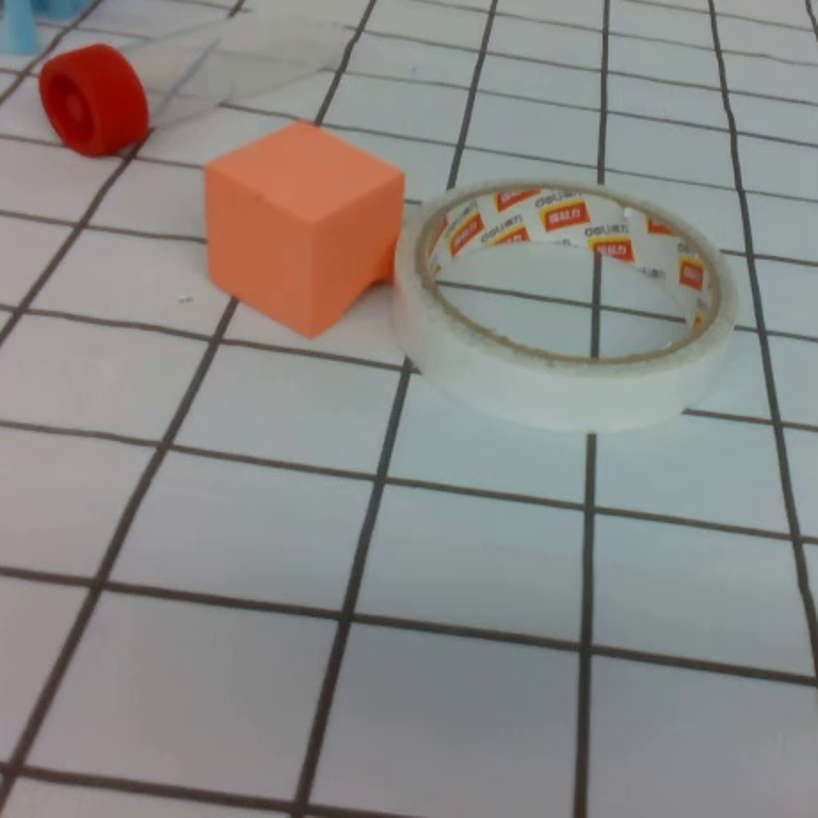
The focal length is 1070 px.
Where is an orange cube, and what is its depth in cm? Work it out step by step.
Location: (303, 223)
Opposite edges: (254, 306), (341, 140)
Span in pixels = sqrt((341 - 254)**2 + (306 - 140)**2) = 187 px
Physical span ~ 4.8 cm
Depth = focal length * physical span / span in pixels = 1070 * 4.8 / 187 = 27.5 cm
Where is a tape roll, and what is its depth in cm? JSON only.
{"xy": [566, 303], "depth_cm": 30.2}
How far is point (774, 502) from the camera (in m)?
0.256
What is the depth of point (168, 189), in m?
0.315
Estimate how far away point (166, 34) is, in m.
0.392
